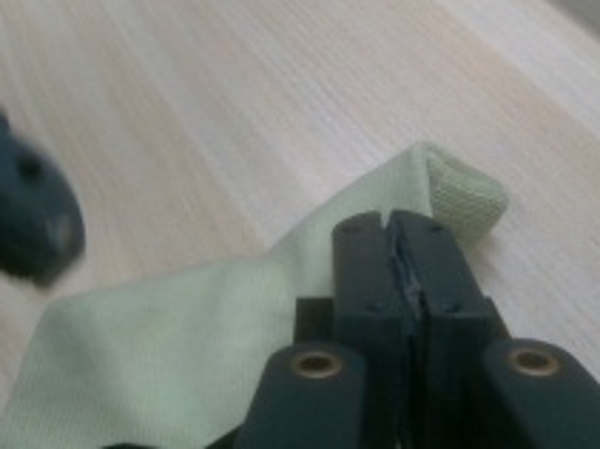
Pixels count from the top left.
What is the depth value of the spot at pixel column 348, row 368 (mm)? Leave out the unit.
64
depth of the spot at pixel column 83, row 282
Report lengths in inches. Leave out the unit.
6.0
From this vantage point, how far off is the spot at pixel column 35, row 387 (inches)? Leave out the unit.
4.9
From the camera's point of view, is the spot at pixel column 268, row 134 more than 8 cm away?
yes
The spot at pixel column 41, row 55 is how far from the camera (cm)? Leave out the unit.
19.5
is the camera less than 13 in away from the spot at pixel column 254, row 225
yes
